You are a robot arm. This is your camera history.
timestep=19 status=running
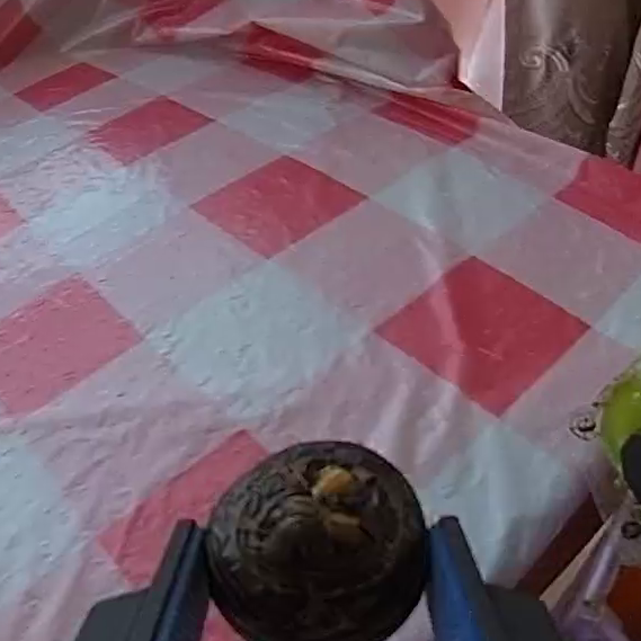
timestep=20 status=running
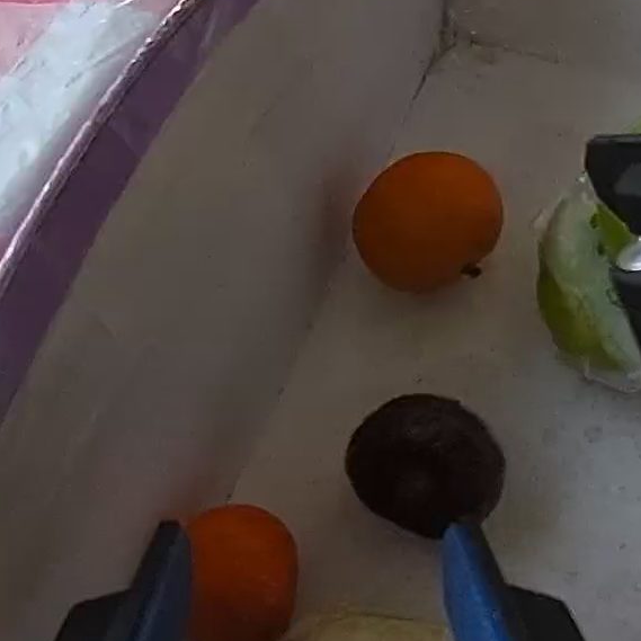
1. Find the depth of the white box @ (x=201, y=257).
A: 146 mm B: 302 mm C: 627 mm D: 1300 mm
A
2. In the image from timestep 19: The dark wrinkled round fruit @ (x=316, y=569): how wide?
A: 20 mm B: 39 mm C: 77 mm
B
